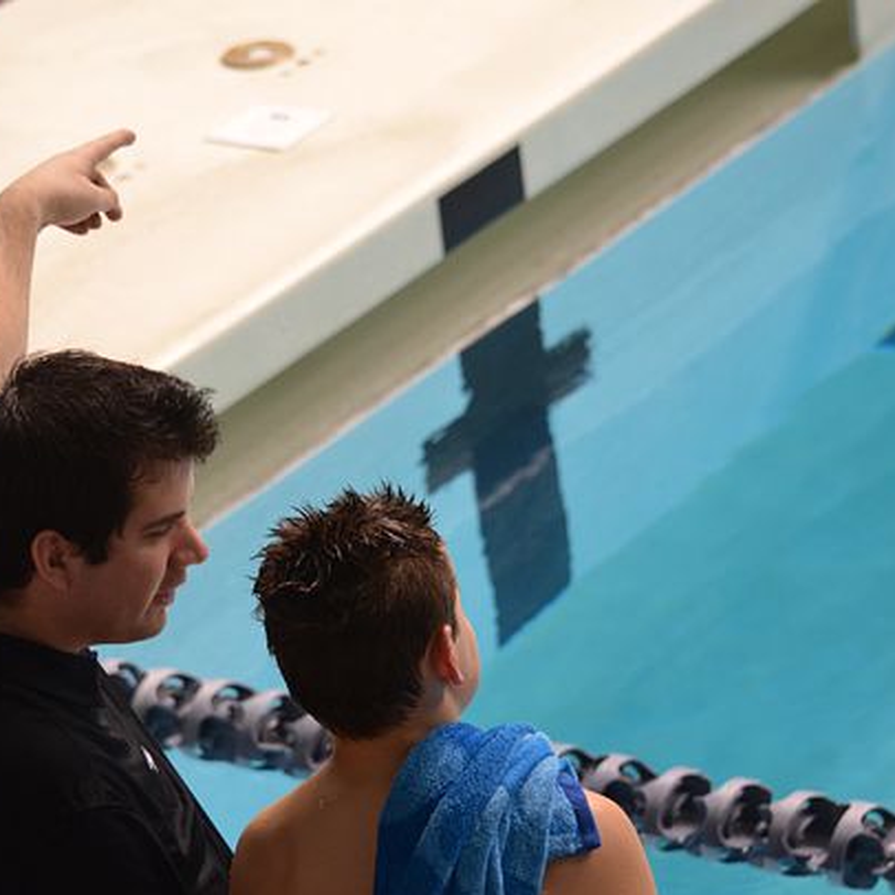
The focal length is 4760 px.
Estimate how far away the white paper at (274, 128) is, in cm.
902.3
